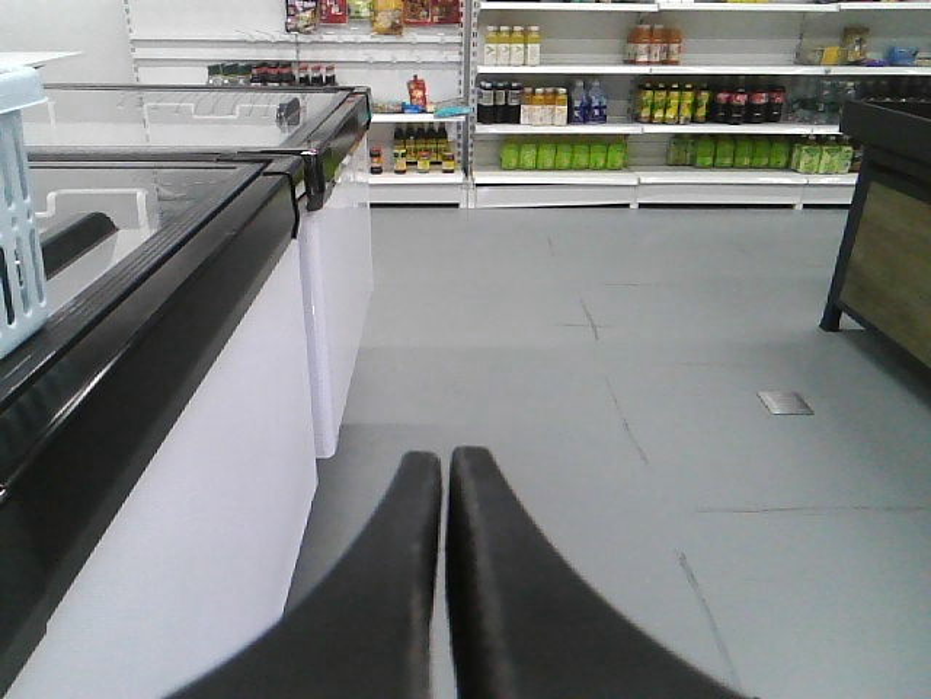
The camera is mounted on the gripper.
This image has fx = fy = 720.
Operator: The freezer at (162, 334): which way does the light blue slotted basket at (22, 219) have to move to get there, right or left?
A: right B: left
Robot: A: right
Operator: To drag the light blue slotted basket at (22, 219) across to the freezer at (162, 334), does it go up or down in the image?
A: down B: up
Robot: A: down
